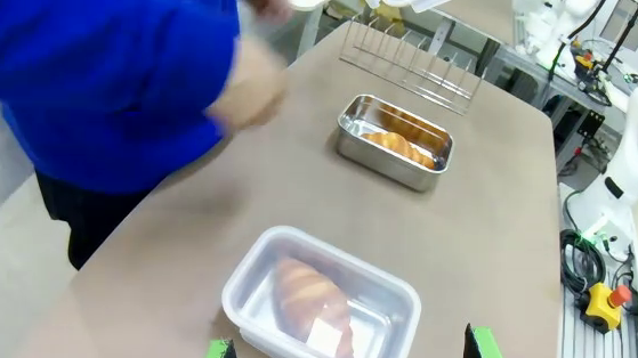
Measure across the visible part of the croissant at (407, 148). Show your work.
Actual size ≈ 11.1 cm
Edge pixels: (374, 132), (434, 161)
Apparent size = √((434 - 374)² + (161 - 132)²) = 67 px
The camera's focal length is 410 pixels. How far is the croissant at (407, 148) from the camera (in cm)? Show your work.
Depth = focal length × actual size / apparent size = 410 × 11.1 / 67 = 67.9 cm
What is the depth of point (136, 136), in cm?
45.6
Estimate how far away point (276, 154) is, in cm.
62.0
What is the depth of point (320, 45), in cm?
88.7
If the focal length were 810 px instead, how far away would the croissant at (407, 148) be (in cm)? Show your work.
Depth = focal length × actual size / apparent size = 810 × 11.1 / 67 = 134.2 cm
